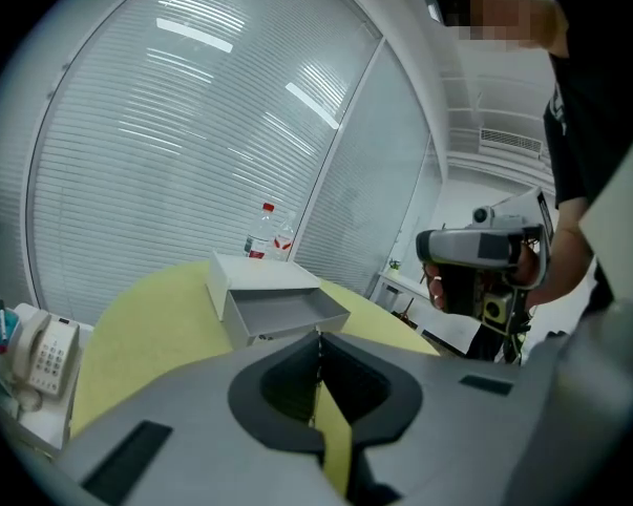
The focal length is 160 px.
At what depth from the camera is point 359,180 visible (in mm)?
868

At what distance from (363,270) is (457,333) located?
2.156 metres

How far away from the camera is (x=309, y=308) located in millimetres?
407

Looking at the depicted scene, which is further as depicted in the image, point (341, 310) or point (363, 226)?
point (363, 226)

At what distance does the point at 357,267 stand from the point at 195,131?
1194mm

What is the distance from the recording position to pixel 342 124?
0.654 metres

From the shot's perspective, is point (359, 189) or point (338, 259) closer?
point (359, 189)

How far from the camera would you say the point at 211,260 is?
1.025ft

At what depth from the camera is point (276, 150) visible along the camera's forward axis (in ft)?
1.807

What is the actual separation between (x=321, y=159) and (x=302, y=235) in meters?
0.376

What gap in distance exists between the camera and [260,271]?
342mm

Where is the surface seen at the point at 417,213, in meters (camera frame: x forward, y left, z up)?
(1.614, -1.158, 0.457)

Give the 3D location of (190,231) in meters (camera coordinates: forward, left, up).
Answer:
(0.468, 0.441, 0.077)

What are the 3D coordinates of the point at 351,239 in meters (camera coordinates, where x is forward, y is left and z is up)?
(1.020, -0.227, 0.086)

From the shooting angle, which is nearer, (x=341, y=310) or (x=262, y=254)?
(x=341, y=310)

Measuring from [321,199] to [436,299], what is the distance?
0.700 meters

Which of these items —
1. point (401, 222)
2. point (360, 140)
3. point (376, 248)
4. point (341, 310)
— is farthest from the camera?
point (401, 222)

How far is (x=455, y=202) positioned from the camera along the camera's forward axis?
6.462 feet

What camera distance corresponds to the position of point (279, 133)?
529mm

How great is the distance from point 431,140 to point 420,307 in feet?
7.870

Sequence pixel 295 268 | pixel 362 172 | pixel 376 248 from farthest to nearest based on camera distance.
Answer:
pixel 376 248 → pixel 362 172 → pixel 295 268

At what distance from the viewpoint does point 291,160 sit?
0.602 m

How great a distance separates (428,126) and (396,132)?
2.622ft
